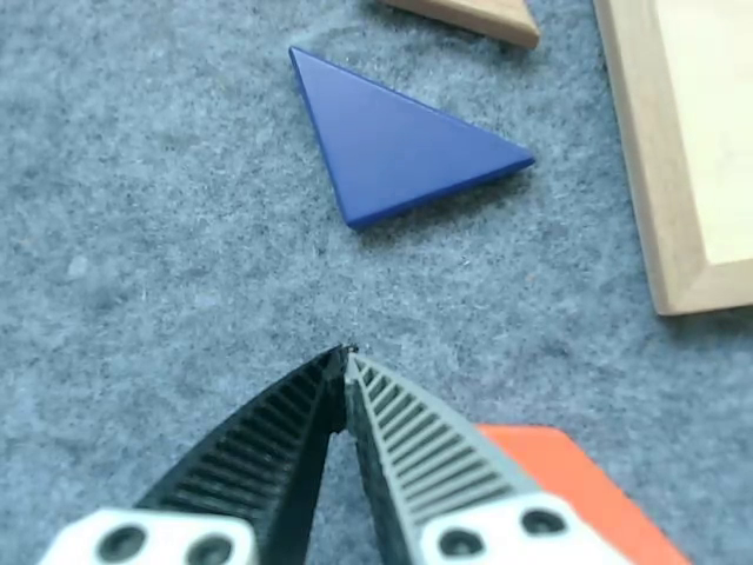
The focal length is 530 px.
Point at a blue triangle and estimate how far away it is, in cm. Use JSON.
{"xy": [398, 153], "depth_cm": 12.4}
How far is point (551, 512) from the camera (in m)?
0.074
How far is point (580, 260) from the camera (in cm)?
12.7
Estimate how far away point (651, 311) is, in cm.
12.4
